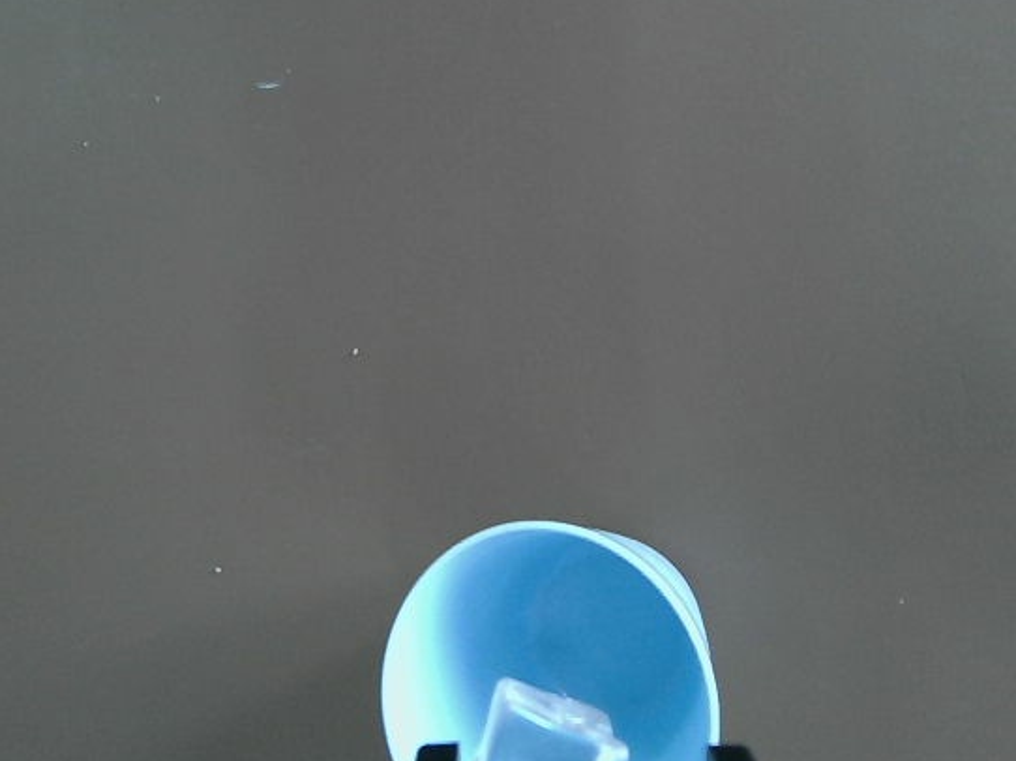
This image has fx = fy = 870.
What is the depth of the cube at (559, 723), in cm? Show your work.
Actual span ≈ 2.3 cm
Edges: (486, 723), (610, 723)
Span in the image = 610 - 486 = 124 px
Depth = focal length × actual span / span in the image = 870 × 2.3 / 124 = 16.1 cm
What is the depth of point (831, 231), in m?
0.27
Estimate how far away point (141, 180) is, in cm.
34.6
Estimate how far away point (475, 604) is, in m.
0.23
